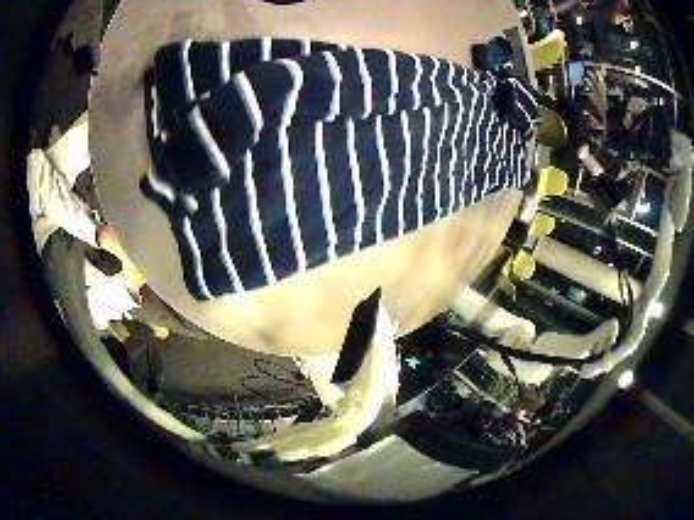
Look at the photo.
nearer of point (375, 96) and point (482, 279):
Point (375, 96)
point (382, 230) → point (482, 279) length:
391.4 cm
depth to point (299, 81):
6.2 cm
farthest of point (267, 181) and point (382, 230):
Point (382, 230)
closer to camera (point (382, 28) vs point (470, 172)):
Point (382, 28)
